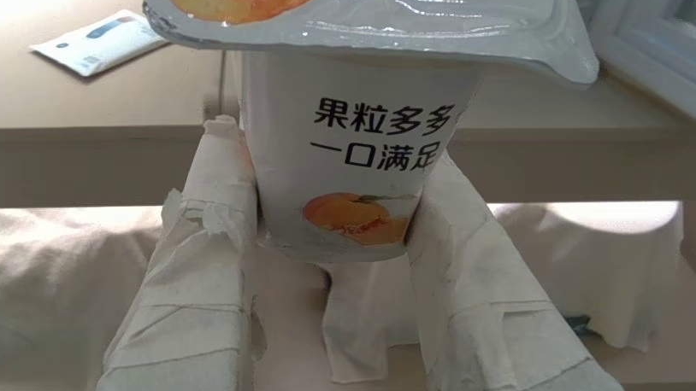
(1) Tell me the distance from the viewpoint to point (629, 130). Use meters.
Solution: 0.529 m
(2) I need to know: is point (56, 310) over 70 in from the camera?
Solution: No
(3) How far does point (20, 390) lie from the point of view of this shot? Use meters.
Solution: 0.763 m
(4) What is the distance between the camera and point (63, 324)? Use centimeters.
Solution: 74.6 cm
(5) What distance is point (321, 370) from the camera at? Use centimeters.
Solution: 85.7 cm
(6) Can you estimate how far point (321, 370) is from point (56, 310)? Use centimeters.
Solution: 40.0 cm
